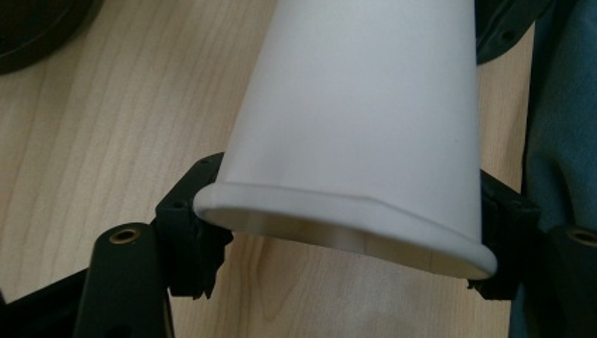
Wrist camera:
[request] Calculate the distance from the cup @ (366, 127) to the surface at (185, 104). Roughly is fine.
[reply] Looks like 112 mm.
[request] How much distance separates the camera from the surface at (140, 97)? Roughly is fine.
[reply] The depth is 141 mm.
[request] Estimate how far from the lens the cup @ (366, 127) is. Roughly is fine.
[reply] Somewhere near 57 mm.
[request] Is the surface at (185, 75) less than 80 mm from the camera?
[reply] No.
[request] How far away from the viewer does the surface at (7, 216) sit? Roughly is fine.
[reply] Somewhere near 124 mm.
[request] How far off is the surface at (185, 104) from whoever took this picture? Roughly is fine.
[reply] 144 mm.
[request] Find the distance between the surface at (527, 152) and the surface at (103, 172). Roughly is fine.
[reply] 223 mm or so.
